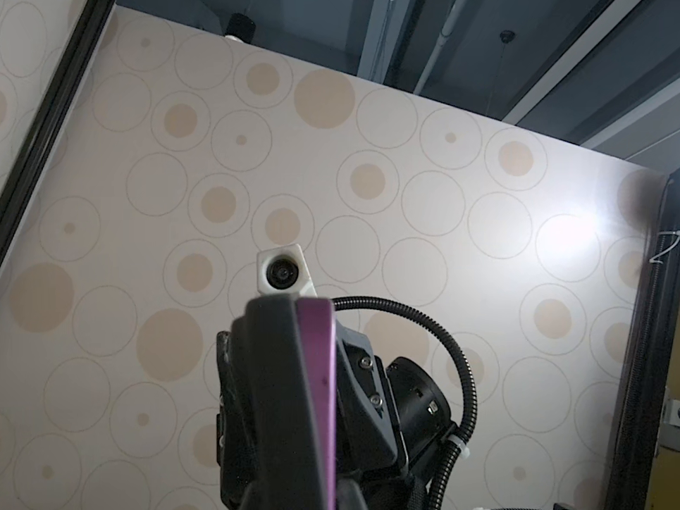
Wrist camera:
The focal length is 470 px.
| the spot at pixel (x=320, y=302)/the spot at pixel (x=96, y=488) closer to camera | the spot at pixel (x=320, y=302) |
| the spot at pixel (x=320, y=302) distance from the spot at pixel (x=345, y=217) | 70.3 cm |
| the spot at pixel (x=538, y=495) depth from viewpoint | 74.3 cm |
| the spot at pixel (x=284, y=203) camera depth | 77.9 cm |
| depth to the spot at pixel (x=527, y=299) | 78.6 cm |
